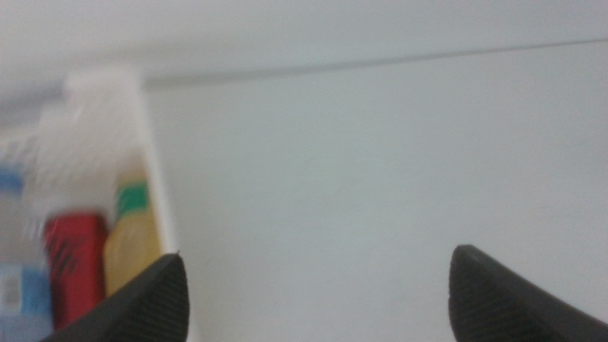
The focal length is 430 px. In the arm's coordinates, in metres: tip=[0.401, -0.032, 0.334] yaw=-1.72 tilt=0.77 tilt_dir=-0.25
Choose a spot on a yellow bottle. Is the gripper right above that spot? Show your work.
Yellow bottle: at (132, 241)
Spot straight below the gripper: (285, 326)
Gap right in the picture ~ -0.138 m
Gap up in the picture ~ 0.076 m
Picture right, in the arm's axes = (cos(yaw), sin(yaw)) = (cos(-1.72), sin(-1.72)) = (-0.149, -0.989)
Picture up, in the arm's axes = (-sin(yaw), cos(yaw)) = (0.989, -0.149)
Move = gap right * picture right + gap up * picture up = -0.138 * (-0.149, -0.989) + 0.076 * (0.989, -0.149) = (0.096, 0.125) m
Target = tip + move = (0.401, -0.032) + (0.096, 0.125) = (0.497, 0.093) m
Length of the move = sqrt(0.096**2 + 0.125**2) = 0.158 m
Lined up (within 0.02 m)? 0.158 >= 0.02, so no
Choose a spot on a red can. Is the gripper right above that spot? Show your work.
Red can: at (77, 266)
Spot straight below the gripper: (285, 326)
Gap right in the picture ~ -0.181 m
Gap up in the picture ~ 0.055 m
Picture right, in the arm's axes = (cos(yaw), sin(yaw)) = (cos(-1.72), sin(-1.72)) = (-0.149, -0.989)
Picture up, in the arm's axes = (-sin(yaw), cos(yaw)) = (0.989, -0.149)
Move = gap right * picture right + gap up * picture up = -0.181 * (-0.149, -0.989) + 0.055 * (0.989, -0.149) = (0.081, 0.171) m
Target = tip + move = (0.401, -0.032) + (0.081, 0.171) = (0.482, 0.139) m
Length of the move = sqrt(0.081**2 + 0.171**2) = 0.189 m
Lined up (within 0.02 m)? 0.189 >= 0.02, so no
